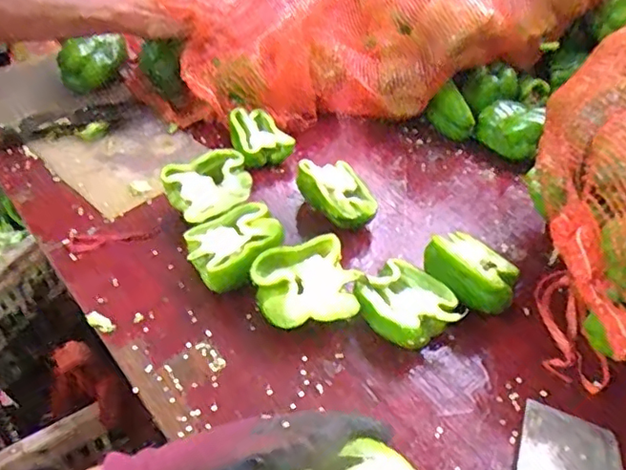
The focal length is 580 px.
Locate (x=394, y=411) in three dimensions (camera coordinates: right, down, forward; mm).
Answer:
(72, 157, 522)

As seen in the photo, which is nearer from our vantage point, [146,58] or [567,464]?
[567,464]

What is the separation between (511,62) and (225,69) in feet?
1.337

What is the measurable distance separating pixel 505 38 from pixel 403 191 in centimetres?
25.4

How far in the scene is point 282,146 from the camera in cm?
78.8

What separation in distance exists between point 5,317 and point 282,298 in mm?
534

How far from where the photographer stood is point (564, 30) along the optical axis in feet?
2.787

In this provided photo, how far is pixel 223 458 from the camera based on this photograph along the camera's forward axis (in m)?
0.329

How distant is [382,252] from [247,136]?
0.248 metres

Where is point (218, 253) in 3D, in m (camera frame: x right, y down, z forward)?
(-0.097, 0.019, 0.590)

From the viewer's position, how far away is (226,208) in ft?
2.268

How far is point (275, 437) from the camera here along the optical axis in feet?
1.106

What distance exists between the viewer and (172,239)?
675 mm

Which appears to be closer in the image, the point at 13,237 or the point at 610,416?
the point at 610,416

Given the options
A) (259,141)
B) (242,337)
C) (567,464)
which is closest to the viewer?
(567,464)

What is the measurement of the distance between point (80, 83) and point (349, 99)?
0.525 m

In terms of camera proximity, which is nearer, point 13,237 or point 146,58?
point 146,58

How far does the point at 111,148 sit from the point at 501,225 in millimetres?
581

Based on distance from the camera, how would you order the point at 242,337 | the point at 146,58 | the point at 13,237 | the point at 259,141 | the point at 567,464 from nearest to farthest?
the point at 567,464, the point at 242,337, the point at 259,141, the point at 146,58, the point at 13,237

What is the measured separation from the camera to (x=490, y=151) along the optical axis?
824 millimetres

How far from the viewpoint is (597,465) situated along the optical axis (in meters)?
0.494

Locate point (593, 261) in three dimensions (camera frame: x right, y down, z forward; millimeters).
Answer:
(229, 22, 487)

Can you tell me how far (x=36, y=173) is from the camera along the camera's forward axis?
2.756 ft
